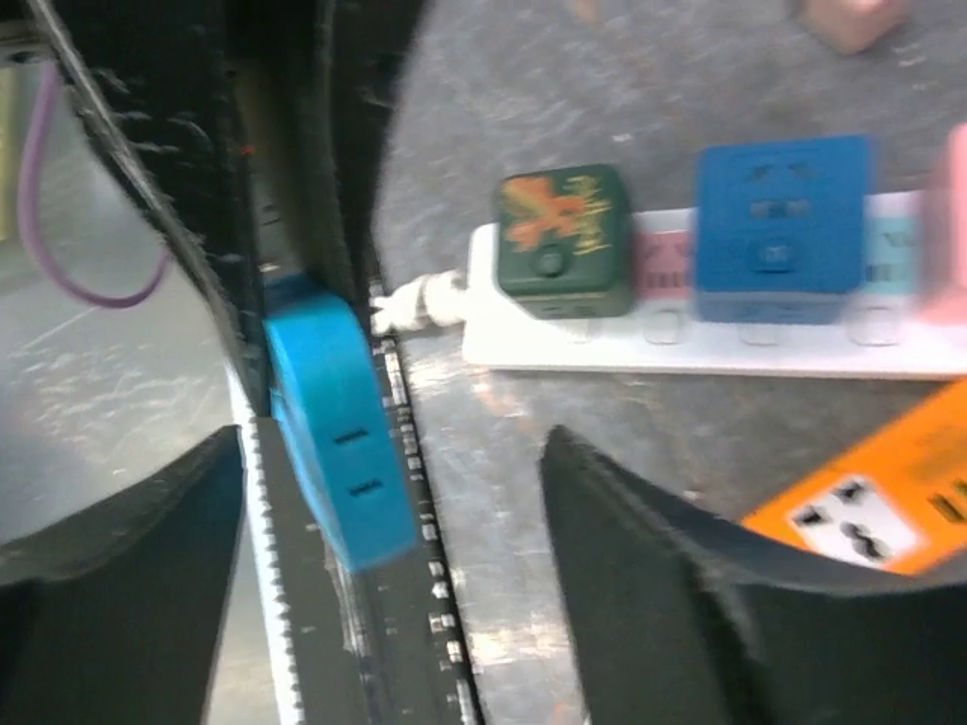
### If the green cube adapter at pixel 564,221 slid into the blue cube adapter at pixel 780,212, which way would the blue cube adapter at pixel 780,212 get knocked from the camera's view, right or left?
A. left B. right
B.

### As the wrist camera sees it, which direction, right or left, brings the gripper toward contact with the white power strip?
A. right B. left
A.

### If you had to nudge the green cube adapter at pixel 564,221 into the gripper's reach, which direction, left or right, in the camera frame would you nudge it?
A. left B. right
A.

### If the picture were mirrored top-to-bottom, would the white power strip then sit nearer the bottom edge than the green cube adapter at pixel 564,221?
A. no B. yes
A.

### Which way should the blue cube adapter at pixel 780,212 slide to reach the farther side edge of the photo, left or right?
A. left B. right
A.

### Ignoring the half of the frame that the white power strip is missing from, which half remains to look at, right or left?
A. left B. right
B.

